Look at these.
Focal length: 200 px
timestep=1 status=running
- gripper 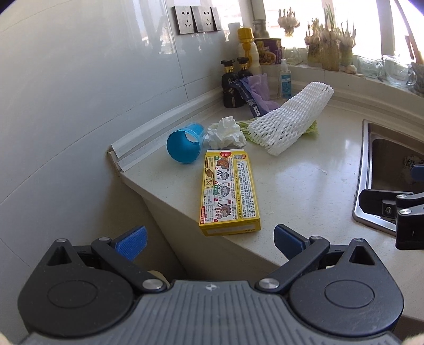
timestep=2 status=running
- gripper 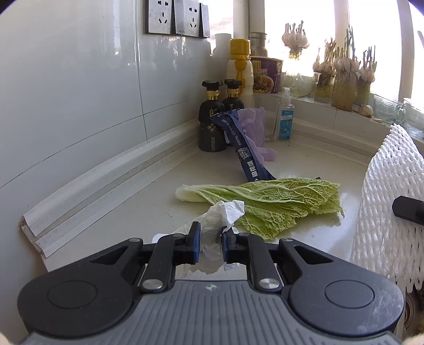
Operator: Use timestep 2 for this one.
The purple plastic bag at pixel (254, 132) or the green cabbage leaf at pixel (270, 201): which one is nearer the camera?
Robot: The green cabbage leaf.
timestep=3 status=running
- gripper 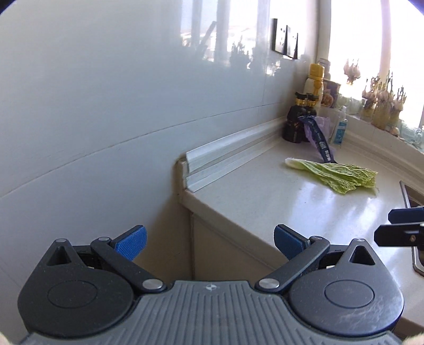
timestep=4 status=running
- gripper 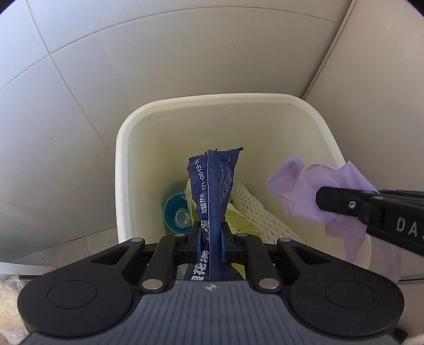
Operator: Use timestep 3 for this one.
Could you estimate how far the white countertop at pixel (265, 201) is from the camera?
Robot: ~13.5 inches.
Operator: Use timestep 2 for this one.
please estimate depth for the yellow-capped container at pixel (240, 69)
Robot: ~15.5 inches.
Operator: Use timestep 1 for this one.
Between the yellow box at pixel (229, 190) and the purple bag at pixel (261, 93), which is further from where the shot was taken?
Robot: The purple bag.
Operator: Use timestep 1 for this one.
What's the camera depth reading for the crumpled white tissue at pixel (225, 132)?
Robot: ~14.7 inches.
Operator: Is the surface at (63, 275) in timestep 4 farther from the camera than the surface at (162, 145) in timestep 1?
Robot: No.
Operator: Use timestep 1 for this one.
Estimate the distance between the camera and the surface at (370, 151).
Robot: ~12.4 inches.
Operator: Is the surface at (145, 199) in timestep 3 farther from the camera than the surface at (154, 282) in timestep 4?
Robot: Yes.
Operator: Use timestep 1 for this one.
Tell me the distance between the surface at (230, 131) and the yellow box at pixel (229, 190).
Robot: ~6.4 inches.
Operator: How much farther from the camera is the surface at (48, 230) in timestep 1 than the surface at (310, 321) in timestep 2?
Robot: 10.4 inches.
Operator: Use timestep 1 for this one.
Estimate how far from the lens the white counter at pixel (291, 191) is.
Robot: ~10.8 inches.
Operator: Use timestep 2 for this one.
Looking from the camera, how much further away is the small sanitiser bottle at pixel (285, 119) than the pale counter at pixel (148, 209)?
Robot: ~6.4 inches.
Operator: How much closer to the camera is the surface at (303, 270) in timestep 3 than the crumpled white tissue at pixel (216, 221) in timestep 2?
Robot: 2.3 inches.
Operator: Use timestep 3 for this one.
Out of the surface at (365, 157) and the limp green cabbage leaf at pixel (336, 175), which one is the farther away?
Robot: The surface at (365, 157).
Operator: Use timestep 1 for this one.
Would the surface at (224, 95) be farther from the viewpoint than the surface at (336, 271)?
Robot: Yes.
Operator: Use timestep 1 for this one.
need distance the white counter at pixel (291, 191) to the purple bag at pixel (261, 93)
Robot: ~15.3 inches.
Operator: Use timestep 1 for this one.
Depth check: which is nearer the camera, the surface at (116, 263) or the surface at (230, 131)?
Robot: The surface at (116, 263).
